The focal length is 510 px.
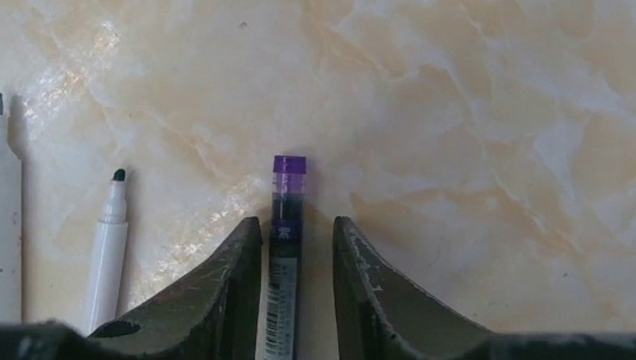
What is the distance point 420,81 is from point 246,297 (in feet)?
0.265

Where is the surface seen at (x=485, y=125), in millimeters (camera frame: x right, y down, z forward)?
(49, -16, 149)

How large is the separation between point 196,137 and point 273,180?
26mm

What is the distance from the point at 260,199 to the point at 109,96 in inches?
2.17

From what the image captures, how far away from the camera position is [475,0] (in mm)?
148

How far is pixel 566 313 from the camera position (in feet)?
0.497

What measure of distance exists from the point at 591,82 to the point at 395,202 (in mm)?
67

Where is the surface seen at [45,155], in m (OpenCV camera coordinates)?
(-0.083, -0.008, 0.155)

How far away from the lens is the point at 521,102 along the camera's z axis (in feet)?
0.488

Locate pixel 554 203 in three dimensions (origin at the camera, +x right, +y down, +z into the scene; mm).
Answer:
(69, 7, 150)

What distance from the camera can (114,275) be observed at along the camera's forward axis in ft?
0.500

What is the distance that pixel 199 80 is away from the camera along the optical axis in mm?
152

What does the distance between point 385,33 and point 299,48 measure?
1.00 inches

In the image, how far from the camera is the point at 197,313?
0.261 feet

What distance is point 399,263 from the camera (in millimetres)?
152

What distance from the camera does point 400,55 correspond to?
14.9 cm

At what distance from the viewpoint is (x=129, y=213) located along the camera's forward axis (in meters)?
0.155
